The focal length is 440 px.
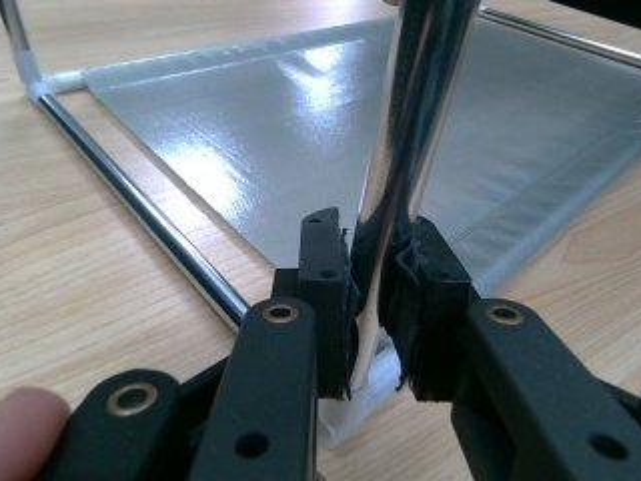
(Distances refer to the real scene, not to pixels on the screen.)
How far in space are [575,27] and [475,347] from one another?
58.7 cm

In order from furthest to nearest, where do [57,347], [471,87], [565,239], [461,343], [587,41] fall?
[587,41] → [471,87] → [565,239] → [57,347] → [461,343]

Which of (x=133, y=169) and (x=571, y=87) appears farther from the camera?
(x=571, y=87)

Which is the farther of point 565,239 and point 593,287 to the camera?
point 565,239

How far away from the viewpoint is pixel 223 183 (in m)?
0.22

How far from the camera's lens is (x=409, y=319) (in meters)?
0.08

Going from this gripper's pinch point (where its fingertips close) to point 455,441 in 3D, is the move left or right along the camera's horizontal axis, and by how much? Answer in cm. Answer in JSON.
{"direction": "right", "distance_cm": 3.1}

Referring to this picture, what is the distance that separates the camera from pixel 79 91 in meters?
0.28

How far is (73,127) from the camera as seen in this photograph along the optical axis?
0.767 feet

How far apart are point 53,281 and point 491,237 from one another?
0.616 feet

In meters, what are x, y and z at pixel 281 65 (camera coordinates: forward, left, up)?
(0.339, 0.031, 0.137)

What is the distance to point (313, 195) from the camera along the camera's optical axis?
0.720ft

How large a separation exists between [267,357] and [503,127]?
0.28 m

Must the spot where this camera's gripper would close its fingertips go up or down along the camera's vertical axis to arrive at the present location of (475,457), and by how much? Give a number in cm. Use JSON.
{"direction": "down", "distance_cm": 2.8}

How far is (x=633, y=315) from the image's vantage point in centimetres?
17.4

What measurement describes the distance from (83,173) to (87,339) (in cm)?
10.2

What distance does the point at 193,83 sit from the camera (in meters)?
0.30

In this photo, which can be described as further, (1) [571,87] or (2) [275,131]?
(1) [571,87]

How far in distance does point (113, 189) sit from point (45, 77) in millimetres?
126

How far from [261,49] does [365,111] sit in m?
0.12

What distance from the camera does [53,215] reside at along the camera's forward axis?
7.33 inches

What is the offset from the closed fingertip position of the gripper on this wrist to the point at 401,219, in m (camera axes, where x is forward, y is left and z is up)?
(-0.031, -0.006, 0.012)

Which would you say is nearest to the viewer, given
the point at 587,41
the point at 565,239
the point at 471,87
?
the point at 565,239

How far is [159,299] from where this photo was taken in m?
0.16

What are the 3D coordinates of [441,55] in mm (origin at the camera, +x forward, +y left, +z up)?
(65, -18, 28)

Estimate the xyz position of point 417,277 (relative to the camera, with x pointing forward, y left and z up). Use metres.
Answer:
(0.082, -0.018, -0.007)

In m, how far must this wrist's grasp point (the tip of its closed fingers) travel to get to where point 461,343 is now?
0.04
